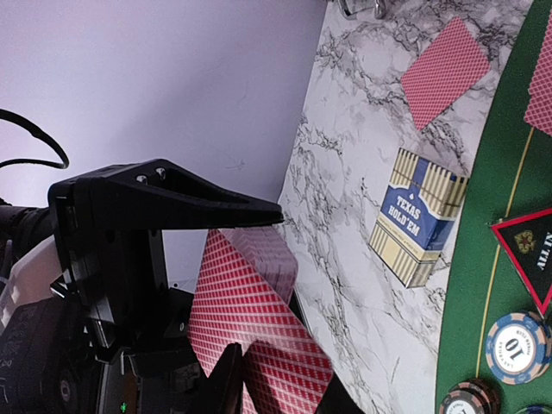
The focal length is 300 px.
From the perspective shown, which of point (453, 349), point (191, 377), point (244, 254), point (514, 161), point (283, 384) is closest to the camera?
point (283, 384)

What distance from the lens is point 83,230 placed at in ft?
0.35

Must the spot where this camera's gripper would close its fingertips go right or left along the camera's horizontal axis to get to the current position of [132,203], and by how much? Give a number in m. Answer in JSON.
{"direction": "left", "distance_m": 0.055}

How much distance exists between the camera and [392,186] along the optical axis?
227 mm

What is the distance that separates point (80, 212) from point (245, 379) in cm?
9.0

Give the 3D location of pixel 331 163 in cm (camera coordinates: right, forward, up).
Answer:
(8.3, 38.4, 5.5)

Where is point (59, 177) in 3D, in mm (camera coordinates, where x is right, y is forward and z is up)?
(-445, 523, 59)

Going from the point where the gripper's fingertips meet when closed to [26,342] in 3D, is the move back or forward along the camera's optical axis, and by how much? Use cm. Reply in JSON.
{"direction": "back", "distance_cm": 3.4}

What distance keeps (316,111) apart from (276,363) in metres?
0.42

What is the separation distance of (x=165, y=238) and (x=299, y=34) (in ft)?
1.68

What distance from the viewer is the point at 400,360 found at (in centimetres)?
21.1

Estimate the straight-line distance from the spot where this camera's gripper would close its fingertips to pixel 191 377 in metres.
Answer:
3.38

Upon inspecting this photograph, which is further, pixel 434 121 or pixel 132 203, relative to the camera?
pixel 434 121

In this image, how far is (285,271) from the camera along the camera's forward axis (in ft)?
0.29

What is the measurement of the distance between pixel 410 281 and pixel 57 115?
624 mm

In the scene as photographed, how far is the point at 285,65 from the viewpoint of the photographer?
497mm

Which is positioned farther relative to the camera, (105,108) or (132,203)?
(105,108)

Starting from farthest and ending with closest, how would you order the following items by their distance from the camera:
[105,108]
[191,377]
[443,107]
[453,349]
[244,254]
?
[191,377] → [105,108] → [443,107] → [453,349] → [244,254]

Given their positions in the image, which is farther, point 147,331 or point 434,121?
point 434,121

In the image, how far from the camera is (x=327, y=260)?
14.58 inches

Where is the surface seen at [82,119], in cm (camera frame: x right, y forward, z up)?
(-35.9, 47.8, 16.4)

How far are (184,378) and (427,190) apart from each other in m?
3.43

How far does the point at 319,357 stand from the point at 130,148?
0.56 meters

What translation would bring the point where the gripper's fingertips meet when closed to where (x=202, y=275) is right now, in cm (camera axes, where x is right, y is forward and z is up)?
(-3.0, 3.2, 2.1)

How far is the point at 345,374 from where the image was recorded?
289 millimetres

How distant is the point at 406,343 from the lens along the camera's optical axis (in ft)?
0.69

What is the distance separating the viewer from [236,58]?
0.48 meters
